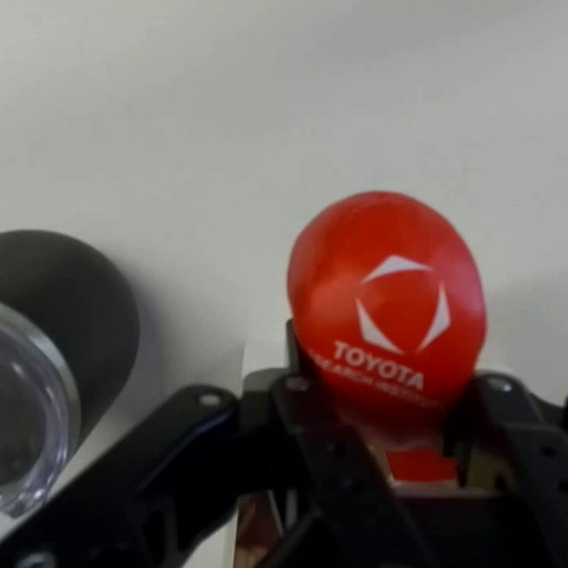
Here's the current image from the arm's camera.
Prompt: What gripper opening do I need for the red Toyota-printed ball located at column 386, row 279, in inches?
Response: I'd say 1.7 inches.

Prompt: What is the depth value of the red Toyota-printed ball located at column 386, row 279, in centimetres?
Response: It's about 12.8 centimetres away.

